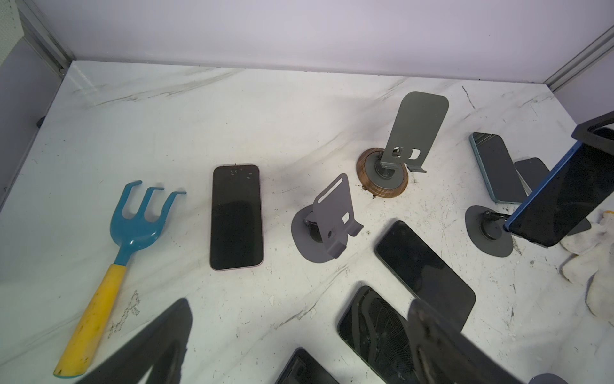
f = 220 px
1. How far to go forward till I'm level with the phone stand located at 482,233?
0.229 m
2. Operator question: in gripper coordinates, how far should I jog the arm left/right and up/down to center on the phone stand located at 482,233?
Right: 0.303 m / down: 0.138 m
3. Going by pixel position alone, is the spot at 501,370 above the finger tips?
No
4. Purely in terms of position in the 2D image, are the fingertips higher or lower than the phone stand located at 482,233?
Lower
